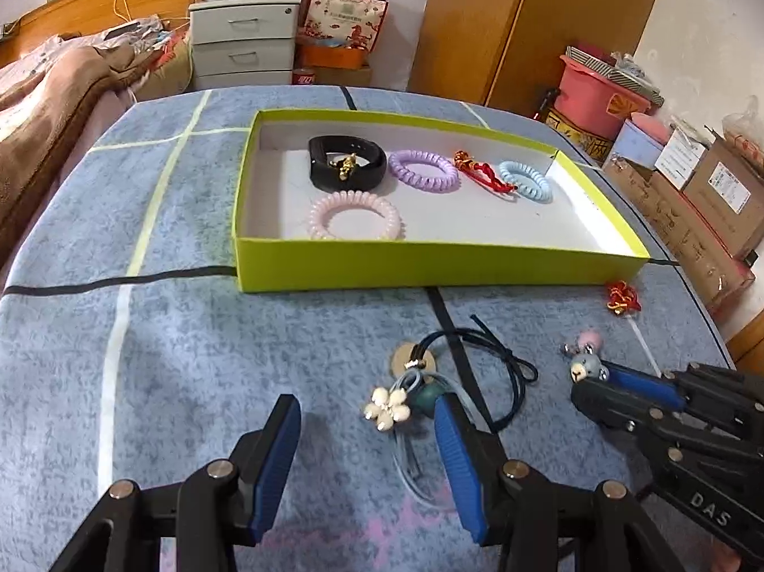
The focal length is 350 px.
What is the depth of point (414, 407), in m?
0.136
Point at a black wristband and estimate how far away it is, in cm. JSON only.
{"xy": [341, 175], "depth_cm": 19.3}
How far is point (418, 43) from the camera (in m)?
1.313
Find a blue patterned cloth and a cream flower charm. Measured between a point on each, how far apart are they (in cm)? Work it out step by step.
Blue patterned cloth: pixel (187, 361), depth: about 12.9 cm
Cream flower charm: pixel (388, 407), depth: about 12.1 cm
Difference across the image: about 8.3 cm
Depth difference = 12.9 - 12.1 = 0.8 cm
Total distance = sqrt(difference across the image^2 + depth difference^2) = sqrt(8.3^2 + 0.8^2) = 8.3 cm
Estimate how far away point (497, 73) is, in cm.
83.8
